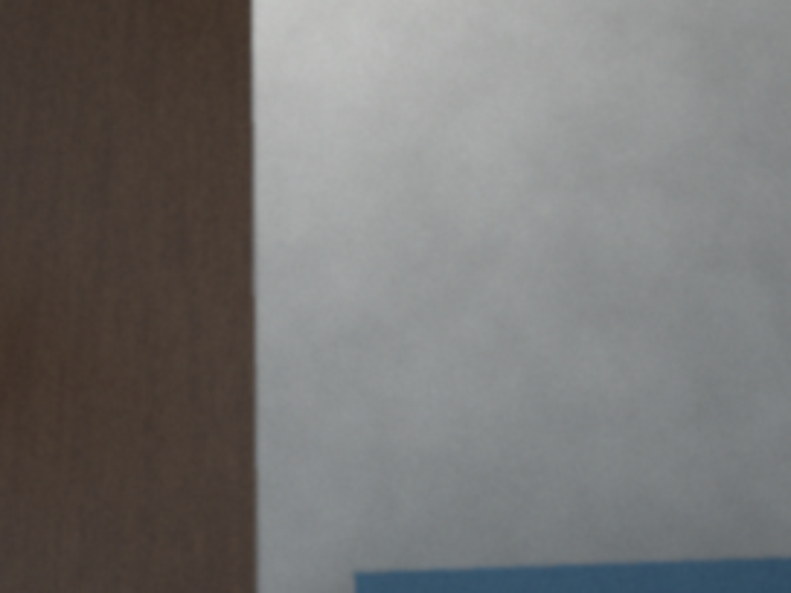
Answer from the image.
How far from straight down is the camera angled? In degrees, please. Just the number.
21

